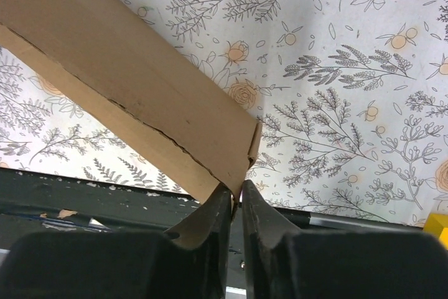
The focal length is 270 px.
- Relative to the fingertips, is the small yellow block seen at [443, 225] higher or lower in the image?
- The small yellow block seen at [443, 225] is lower in the image.
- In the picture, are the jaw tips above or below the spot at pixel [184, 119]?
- The jaw tips appear below the spot at pixel [184, 119] in the picture.
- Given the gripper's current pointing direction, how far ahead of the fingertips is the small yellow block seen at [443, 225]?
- About 2.9 centimeters along the axis.
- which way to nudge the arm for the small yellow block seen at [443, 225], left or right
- That's right.
